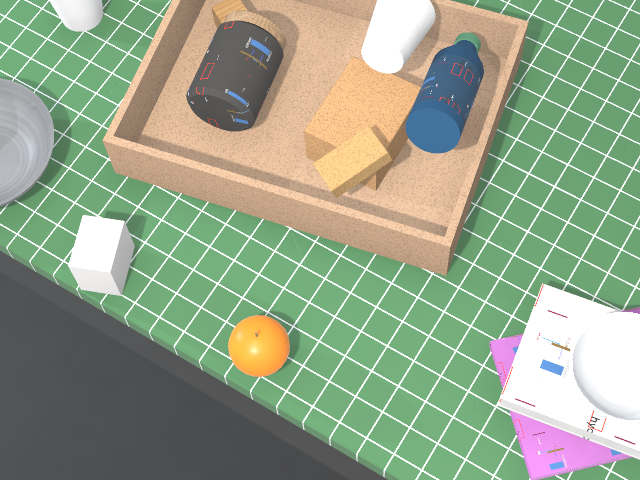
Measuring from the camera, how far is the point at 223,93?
1.360 meters

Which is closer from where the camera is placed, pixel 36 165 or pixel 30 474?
pixel 36 165

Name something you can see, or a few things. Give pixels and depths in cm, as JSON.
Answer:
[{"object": "cup", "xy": [396, 32], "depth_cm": 135.4}, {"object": "bottle", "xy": [446, 96], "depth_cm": 129.8}]

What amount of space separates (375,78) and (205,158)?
0.217 metres

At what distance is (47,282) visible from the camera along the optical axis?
228.8 cm

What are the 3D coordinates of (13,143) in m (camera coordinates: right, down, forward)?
(-0.359, -0.113, 1.436)

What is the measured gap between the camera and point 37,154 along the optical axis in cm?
141.8

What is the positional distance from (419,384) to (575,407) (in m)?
0.164

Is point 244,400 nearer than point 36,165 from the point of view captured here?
No

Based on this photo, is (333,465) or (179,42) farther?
(333,465)

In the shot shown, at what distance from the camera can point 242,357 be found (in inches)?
49.74

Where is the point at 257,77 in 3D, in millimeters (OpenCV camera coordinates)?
(-71, -183, 1383)

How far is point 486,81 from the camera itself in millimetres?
1450

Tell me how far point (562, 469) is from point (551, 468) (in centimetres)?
1.1

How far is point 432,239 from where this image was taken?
1285 millimetres

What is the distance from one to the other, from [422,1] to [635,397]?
1.623ft

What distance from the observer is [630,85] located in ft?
4.736

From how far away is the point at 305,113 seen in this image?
4.724 feet
